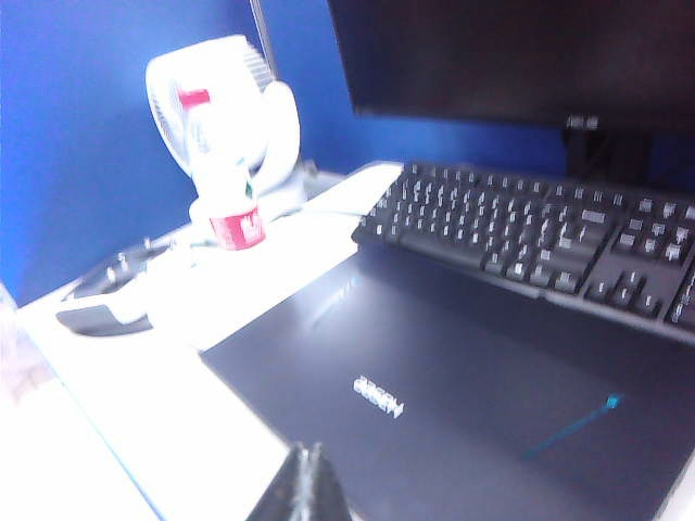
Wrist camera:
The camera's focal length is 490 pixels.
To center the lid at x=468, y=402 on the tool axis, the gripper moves 0.087 metres to the right and 0.191 metres down.
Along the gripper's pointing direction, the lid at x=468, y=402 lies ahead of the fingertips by 0.188 metres.
